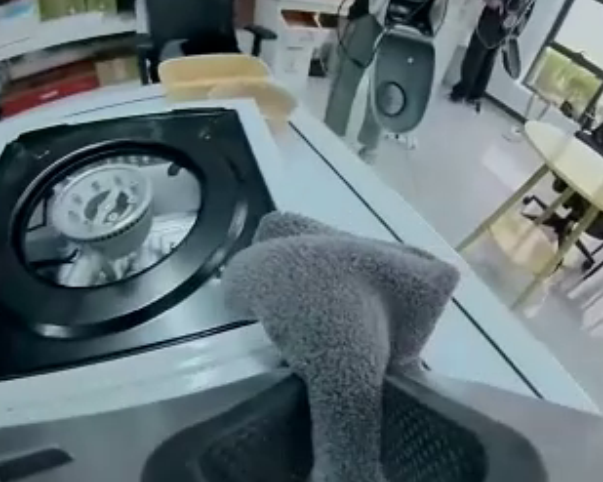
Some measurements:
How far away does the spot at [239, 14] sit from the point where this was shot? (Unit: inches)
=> 81.7 inches
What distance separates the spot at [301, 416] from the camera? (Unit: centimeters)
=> 8.0 centimeters
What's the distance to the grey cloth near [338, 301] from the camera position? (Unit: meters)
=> 0.085 meters
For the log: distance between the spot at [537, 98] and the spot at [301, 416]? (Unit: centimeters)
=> 446.9 centimeters
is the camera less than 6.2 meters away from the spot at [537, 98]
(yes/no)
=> yes
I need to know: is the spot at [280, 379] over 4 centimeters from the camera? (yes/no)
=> yes
